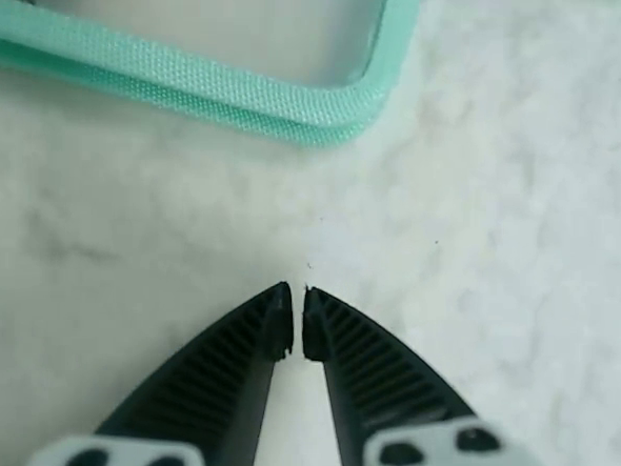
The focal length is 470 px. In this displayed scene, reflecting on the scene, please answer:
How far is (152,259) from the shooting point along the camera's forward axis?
0.527 feet

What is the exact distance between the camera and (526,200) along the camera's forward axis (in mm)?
176

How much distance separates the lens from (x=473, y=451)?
7.6 centimetres

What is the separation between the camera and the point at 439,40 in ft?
0.584

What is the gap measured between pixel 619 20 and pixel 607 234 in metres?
0.086

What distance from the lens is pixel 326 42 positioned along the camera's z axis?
0.558 ft

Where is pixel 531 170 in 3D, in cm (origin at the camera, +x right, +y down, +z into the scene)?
(8.3, -2.3, 17.7)

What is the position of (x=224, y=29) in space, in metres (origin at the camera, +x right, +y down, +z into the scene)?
(-0.030, -0.071, 0.168)

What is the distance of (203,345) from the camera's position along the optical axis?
0.112 meters

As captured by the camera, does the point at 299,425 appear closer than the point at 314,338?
No

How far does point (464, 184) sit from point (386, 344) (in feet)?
0.296

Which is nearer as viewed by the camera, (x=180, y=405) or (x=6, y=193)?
(x=180, y=405)

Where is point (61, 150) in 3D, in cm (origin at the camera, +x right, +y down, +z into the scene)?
(-8.3, -2.7, 16.2)

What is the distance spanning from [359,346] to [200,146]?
9.4cm

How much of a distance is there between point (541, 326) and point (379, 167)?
0.084 metres

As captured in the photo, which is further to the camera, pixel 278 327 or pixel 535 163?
pixel 535 163

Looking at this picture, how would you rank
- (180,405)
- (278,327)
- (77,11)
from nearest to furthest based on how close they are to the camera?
(180,405) < (278,327) < (77,11)

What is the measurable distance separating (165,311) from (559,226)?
0.145 metres

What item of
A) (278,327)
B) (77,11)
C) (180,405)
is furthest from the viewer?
(77,11)

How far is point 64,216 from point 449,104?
0.461 ft

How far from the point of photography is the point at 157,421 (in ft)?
0.297

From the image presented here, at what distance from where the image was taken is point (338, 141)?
0.166 m

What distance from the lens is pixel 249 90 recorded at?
15.2cm
